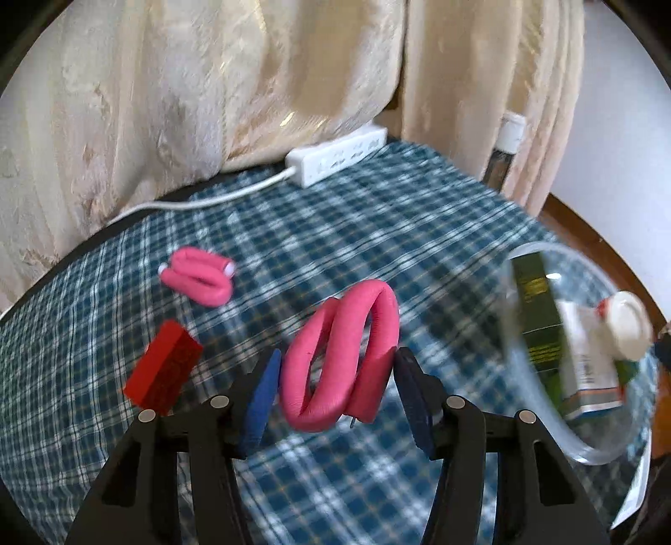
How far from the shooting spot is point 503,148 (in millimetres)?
438

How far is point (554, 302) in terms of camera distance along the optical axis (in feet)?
0.387

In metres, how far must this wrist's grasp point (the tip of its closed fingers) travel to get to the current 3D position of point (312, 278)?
0.095

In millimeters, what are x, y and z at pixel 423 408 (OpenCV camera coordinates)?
(29, 41, 75)

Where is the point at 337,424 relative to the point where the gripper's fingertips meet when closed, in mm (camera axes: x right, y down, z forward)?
(1, 50, 10)

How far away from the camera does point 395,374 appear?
0.112 metres

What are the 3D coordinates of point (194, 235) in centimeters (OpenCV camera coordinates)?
(-15.7, -5.4, 25.2)

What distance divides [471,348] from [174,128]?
364 mm

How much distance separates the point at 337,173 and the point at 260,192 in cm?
11.0

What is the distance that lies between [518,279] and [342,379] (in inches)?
5.44

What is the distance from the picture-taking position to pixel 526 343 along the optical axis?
12.8cm

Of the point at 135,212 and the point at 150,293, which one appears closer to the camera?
the point at 150,293

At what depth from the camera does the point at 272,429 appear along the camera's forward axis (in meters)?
0.137

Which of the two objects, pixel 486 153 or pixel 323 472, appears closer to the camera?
pixel 323 472

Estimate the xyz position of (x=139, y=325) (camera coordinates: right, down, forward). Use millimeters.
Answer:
(-175, 36, 179)

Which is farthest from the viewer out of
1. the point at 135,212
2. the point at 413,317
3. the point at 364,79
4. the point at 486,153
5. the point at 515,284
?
the point at 486,153

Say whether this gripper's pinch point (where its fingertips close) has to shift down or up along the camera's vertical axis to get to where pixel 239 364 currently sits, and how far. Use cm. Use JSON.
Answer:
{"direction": "down", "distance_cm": 2.1}

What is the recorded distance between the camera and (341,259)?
0.228m

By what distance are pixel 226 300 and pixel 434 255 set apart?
18.9 centimetres

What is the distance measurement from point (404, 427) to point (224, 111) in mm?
353

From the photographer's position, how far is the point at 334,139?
0.310m

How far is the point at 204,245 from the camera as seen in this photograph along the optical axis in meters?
0.241

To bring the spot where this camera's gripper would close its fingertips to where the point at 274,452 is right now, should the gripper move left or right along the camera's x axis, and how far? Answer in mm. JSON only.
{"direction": "left", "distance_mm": 37}

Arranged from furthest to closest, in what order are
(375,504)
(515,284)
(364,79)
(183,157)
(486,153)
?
1. (486,153)
2. (183,157)
3. (364,79)
4. (515,284)
5. (375,504)

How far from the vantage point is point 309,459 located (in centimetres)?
12.6

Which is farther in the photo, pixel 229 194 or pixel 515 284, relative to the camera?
pixel 229 194

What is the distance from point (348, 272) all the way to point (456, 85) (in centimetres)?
45.1
